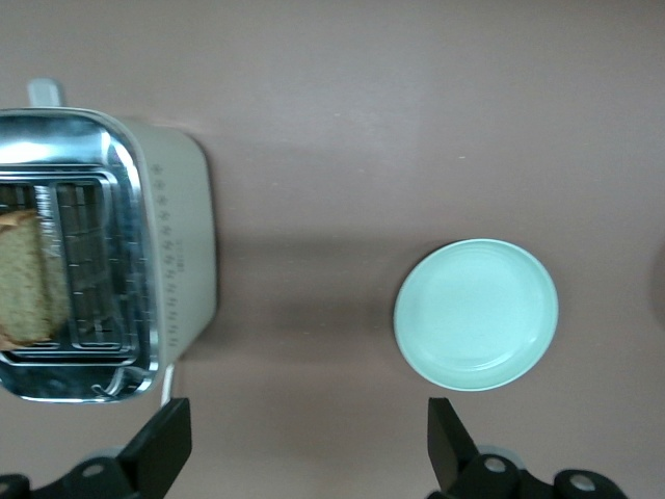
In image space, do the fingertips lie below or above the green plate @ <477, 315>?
In the image, the fingertips are below the green plate @ <477, 315>.
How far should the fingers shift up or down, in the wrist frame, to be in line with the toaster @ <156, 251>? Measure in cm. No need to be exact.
It's 5 cm up.
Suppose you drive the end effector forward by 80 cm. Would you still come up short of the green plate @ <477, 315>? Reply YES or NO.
NO
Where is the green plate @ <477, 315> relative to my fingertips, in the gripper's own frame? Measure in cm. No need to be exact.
Go 19 cm right, 5 cm down and 35 cm forward.
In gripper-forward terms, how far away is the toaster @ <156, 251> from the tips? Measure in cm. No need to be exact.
17 cm ahead.
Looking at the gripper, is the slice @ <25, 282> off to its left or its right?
Left, judging by the image.
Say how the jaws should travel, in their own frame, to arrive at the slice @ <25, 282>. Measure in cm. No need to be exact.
Measured from the fingertips in the end effector's frame, the slice @ <25, 282> lies 23 cm left, 3 cm up and 15 cm forward.
